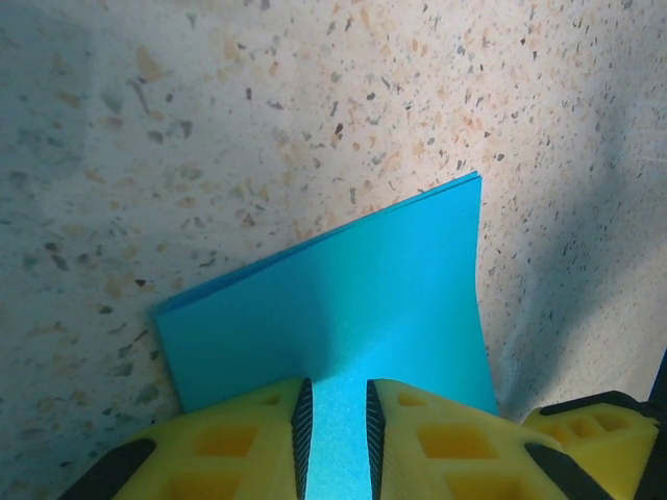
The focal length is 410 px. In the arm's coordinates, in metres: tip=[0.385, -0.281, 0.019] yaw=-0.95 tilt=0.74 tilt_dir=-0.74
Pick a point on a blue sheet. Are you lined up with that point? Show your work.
Blue sheet: at (371, 299)
Where the gripper would land if lowered straight down: (317, 381)
Error right in the image ≈ 0.017 m
Error up in the image ≈ 0.016 m
Image right, in the arm's axes = (cos(yaw), sin(yaw)) = (cos(-0.95), sin(-0.95)) = (0.582, -0.813)
Image up, in the arm's axes = (-sin(yaw), cos(yaw)) = (0.813, 0.582)
Move = error right * image right + error up * image up = 0.017 * (0.582, -0.813) + 0.016 * (0.813, 0.582) = (0.023, -0.005) m
Target = tip + move = (0.385, -0.281) + (0.023, -0.005) = (0.408, -0.286) m
Length of the move = sqrt(0.023^2 + (-0.005)^2) = 0.024 m
Lined up (within 0.02 m)? 0.024 >= 0.02, so no
